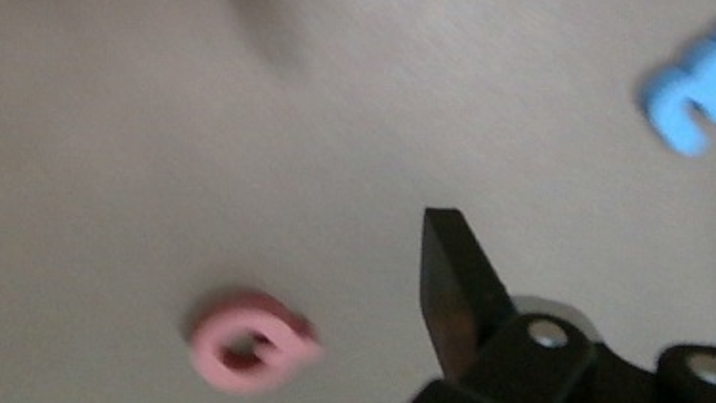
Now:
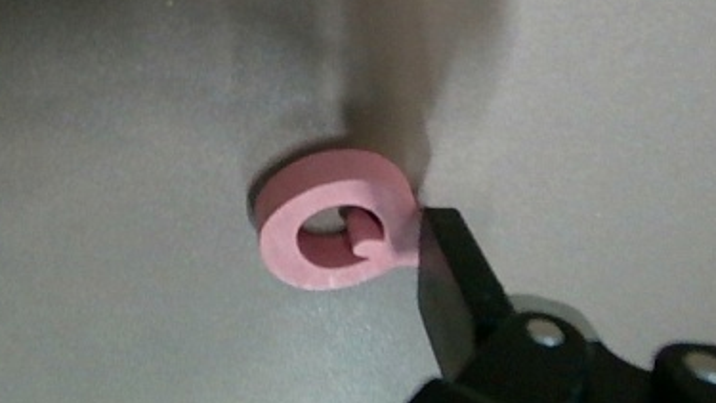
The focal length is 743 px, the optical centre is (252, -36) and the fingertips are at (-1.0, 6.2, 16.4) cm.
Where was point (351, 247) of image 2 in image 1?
[262, 361]
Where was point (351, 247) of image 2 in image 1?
[262, 361]
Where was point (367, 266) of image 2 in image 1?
[276, 376]
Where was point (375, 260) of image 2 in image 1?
[282, 370]
